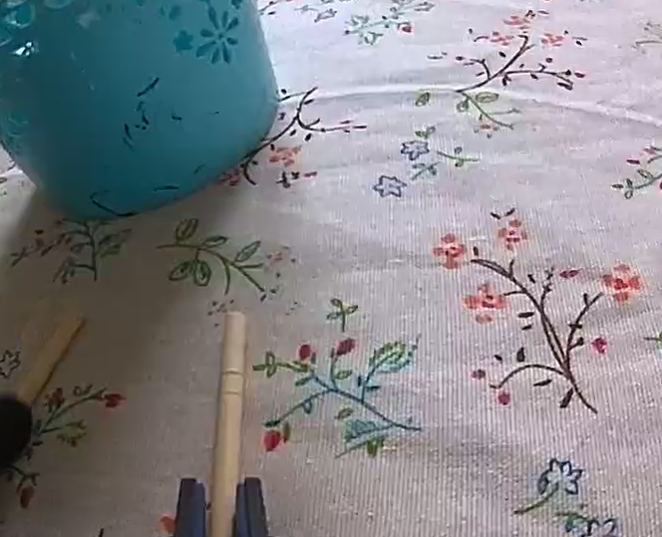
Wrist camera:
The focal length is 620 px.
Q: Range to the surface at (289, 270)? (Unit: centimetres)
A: 16.9 centimetres
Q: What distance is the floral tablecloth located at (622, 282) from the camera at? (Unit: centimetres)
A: 14.2 centimetres
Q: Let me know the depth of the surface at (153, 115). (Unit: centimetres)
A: 17.6 centimetres
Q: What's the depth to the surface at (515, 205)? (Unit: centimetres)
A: 16.7 centimetres
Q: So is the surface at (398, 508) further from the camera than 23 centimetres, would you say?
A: no
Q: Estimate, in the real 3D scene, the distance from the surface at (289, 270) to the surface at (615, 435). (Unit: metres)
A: 0.095 metres
